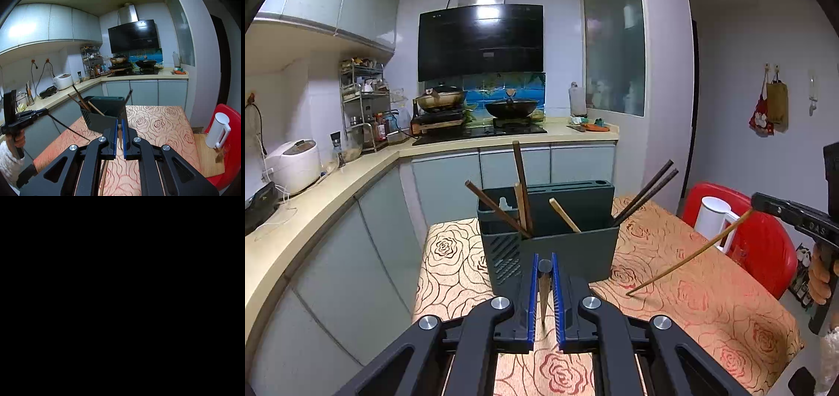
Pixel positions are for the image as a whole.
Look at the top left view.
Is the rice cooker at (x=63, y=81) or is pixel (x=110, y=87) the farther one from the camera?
My answer is pixel (x=110, y=87).
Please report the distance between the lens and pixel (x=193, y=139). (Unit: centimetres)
The depth is 26.3 cm.
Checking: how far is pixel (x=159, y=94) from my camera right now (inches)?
Its depth is about 42.5 in.
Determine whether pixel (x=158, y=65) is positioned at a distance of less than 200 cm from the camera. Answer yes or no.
yes
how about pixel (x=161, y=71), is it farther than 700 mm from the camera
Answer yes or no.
yes
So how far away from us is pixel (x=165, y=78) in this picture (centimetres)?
Its depth is about 97.5 cm.
